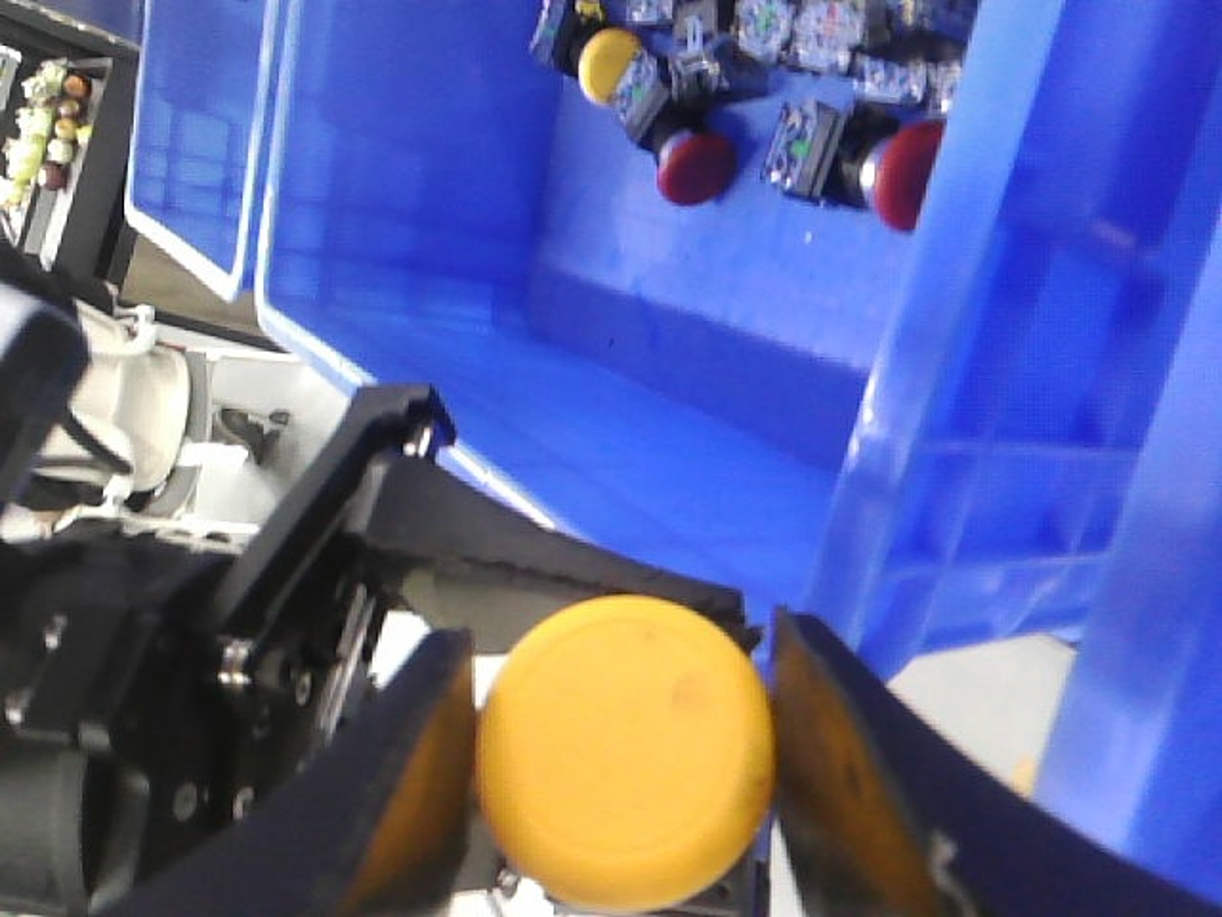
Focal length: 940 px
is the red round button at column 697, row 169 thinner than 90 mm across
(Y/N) Y.
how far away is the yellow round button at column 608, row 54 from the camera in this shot Roughly 483 mm.
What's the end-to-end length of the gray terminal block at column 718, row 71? Roughly 42 mm.
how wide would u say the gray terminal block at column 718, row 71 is Roughly 27 mm.
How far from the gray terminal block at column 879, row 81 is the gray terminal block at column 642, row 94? Roughly 144 mm.
